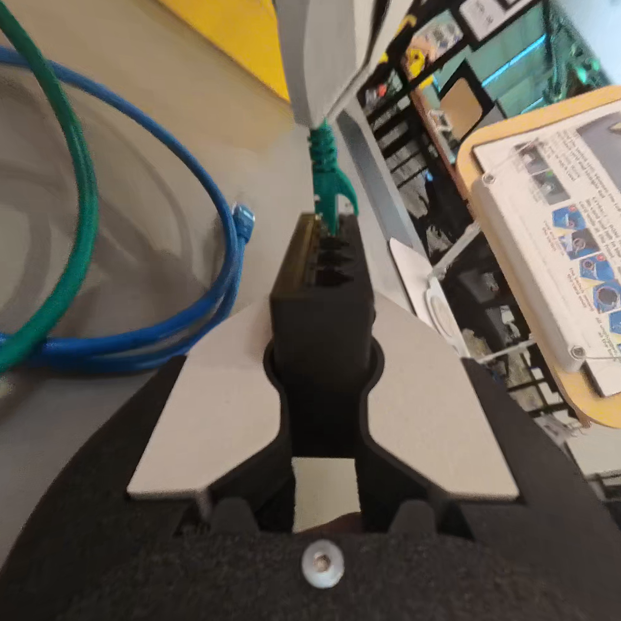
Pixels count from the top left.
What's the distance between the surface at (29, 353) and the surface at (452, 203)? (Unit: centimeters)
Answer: 253.5 cm
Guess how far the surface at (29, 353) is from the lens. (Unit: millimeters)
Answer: 102 mm
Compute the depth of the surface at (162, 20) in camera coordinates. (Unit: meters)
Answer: 0.264 m
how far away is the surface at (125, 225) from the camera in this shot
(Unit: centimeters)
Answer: 16.2 cm
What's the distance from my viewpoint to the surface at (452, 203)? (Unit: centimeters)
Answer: 230.3 cm
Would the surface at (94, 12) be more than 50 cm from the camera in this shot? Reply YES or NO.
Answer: NO
